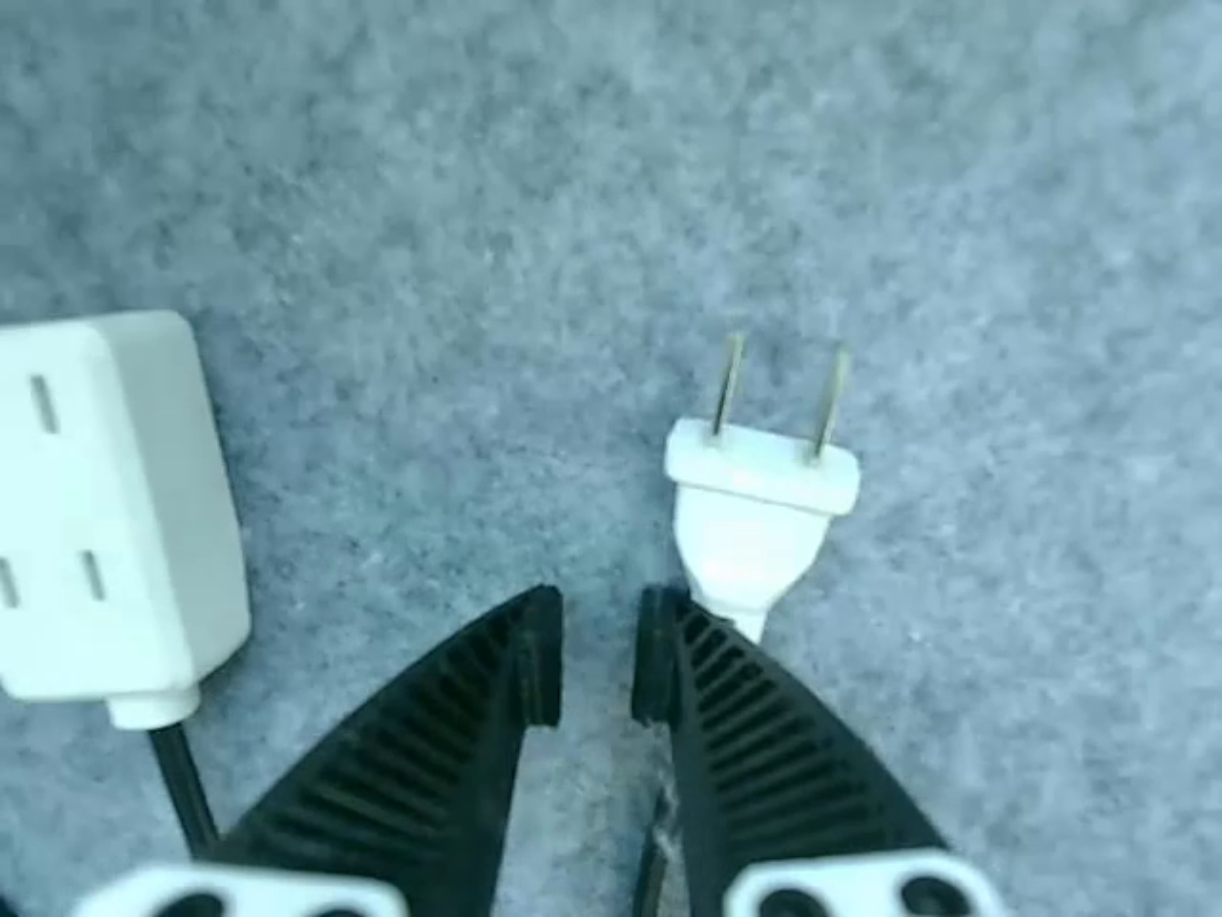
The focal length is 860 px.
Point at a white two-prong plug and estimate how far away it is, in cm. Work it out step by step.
Pixel: (760, 495)
Opposite edges: (686, 418), (830, 518)
Size in pixels = √((830 - 686)² + (518 - 418)²) = 175 px
Physical size ≈ 2.2 cm
Distance from the camera = focal length · physical size / size in pixels = 860 · 2.2 / 175 = 10.8 cm
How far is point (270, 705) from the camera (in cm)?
13.1
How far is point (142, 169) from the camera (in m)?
0.114
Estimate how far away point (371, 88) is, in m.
0.110
